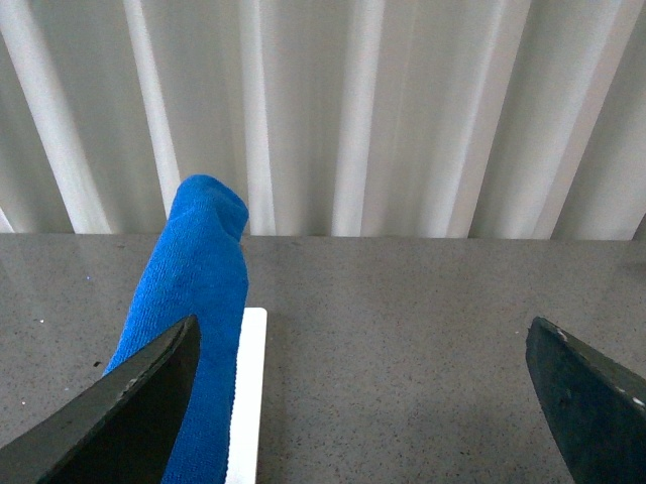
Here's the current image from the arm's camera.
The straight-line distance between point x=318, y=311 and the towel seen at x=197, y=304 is 345mm.
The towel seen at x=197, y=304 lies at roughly 194mm from the camera.
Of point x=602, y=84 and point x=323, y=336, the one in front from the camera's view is point x=323, y=336.
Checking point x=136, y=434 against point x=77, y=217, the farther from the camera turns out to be point x=77, y=217.
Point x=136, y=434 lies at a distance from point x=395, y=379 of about 398mm.
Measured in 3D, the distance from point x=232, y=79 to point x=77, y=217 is 351mm.
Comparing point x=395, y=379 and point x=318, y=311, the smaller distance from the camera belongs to point x=395, y=379.
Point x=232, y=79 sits 570mm from the camera.
